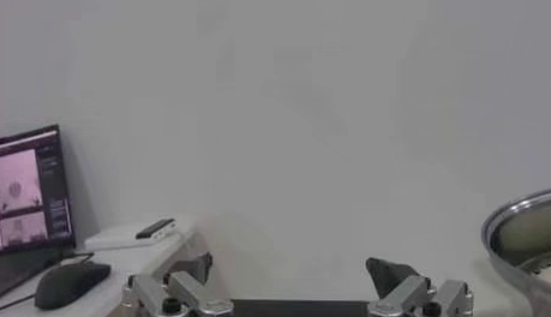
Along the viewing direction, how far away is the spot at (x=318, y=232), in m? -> 0.74m.
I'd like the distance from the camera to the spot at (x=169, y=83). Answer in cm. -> 78cm.
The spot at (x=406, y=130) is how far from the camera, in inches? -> 27in.
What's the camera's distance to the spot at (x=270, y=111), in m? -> 0.74m.
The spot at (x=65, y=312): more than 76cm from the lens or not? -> No.
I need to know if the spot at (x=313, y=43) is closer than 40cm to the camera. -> No.
